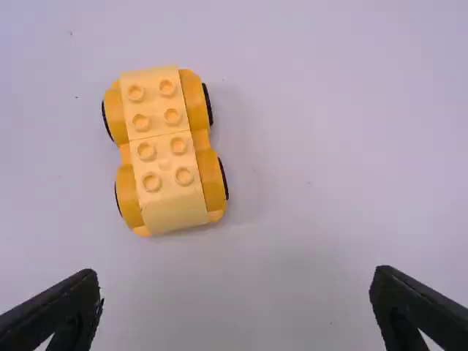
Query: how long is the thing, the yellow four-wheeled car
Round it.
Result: around 3 in
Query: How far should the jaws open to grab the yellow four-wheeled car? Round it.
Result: Maybe 2 in.
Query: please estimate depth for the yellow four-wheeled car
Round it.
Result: About 6 in.
